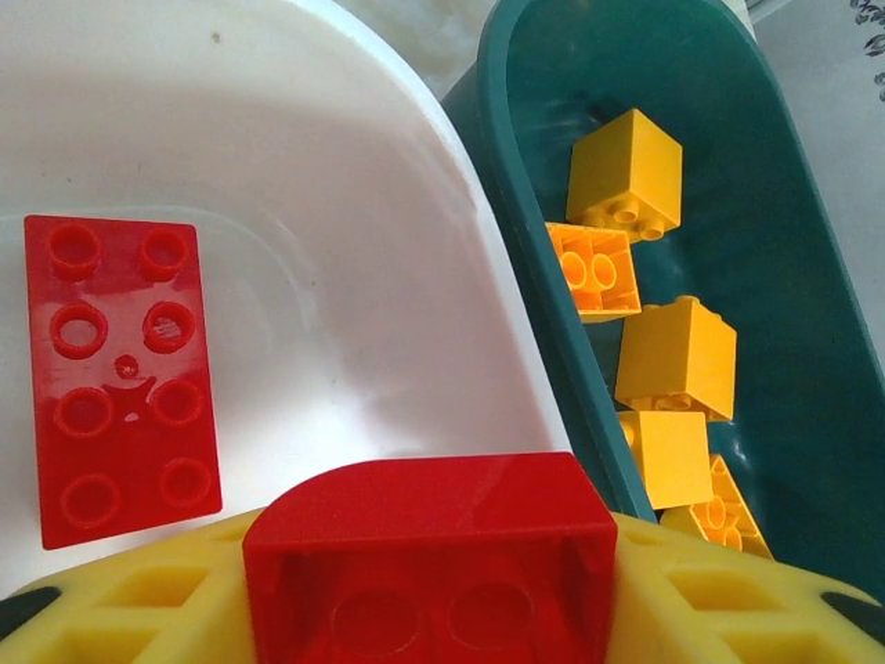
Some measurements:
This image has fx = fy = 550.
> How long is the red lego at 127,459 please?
6.2 cm
